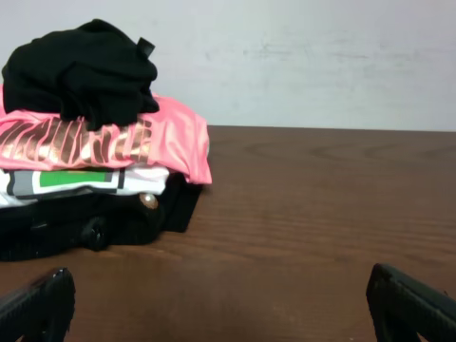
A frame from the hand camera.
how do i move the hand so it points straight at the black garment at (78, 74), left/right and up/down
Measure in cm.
13.0 cm left, 2.6 cm up
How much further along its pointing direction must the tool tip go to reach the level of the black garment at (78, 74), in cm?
~23.2 cm
